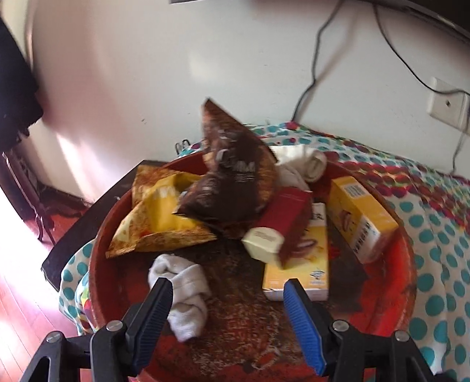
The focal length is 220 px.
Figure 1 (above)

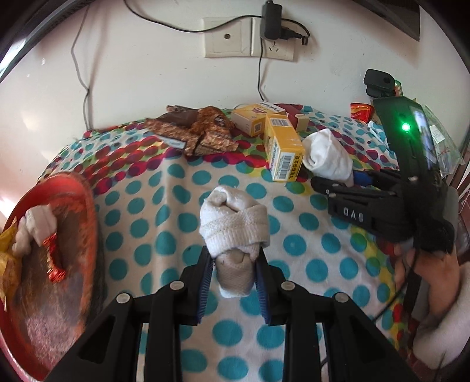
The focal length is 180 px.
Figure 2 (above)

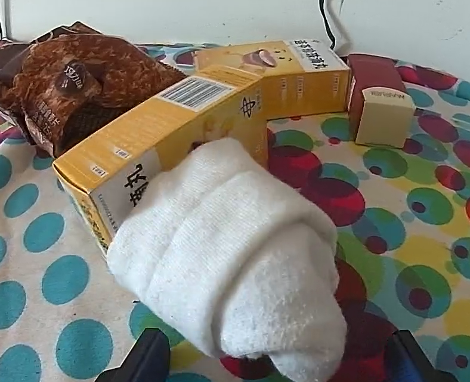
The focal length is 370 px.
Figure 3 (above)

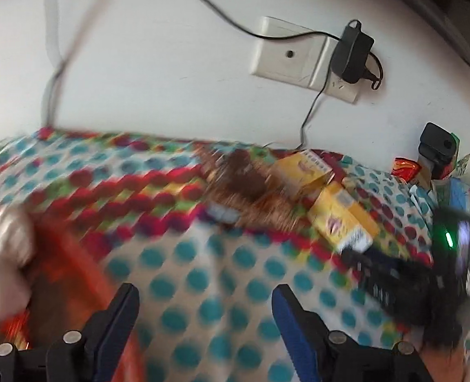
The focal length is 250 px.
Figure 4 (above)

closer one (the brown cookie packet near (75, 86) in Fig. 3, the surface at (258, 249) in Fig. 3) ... The surface at (258, 249) in Fig. 3.
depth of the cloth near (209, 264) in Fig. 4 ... 9 inches.
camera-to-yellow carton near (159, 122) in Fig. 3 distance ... 5 inches.
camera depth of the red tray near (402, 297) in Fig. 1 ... 5 inches.
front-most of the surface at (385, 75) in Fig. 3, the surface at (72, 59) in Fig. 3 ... The surface at (72, 59) in Fig. 3.
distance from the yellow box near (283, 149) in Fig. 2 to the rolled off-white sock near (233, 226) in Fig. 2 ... 5 inches.
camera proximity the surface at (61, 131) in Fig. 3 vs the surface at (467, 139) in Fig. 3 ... The surface at (61, 131) in Fig. 3.
